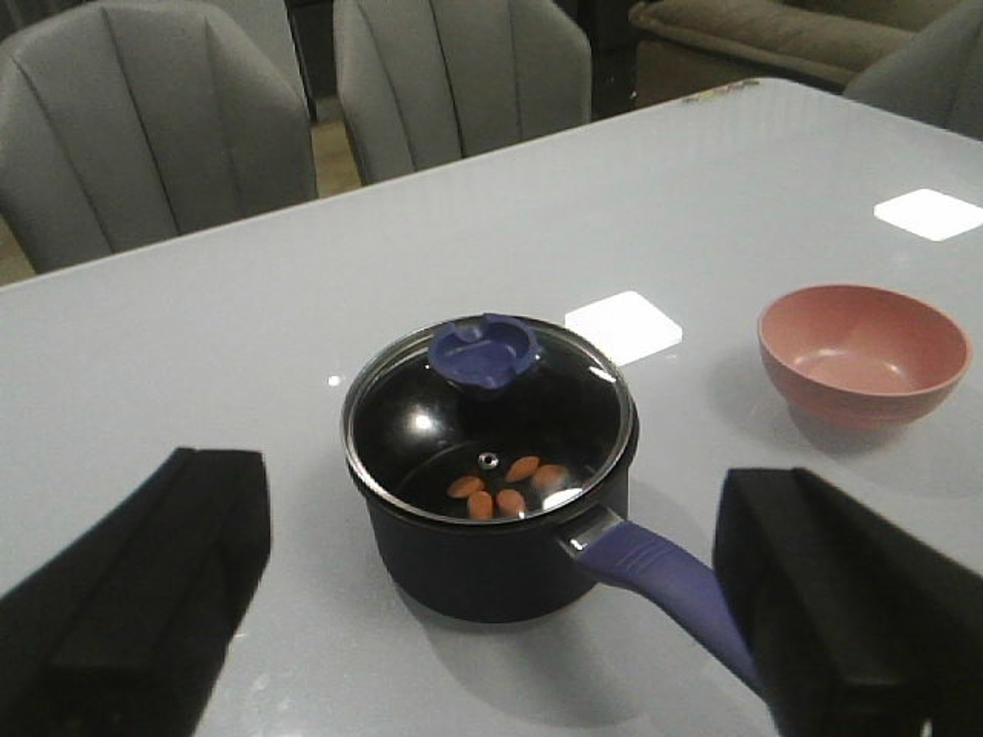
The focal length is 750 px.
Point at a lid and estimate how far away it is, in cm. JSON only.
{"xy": [486, 418], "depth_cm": 44.6}
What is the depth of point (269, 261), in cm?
79.3
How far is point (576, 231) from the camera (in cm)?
79.8
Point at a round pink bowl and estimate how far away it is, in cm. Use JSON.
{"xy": [862, 356], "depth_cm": 56.8}
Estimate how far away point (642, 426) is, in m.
0.542
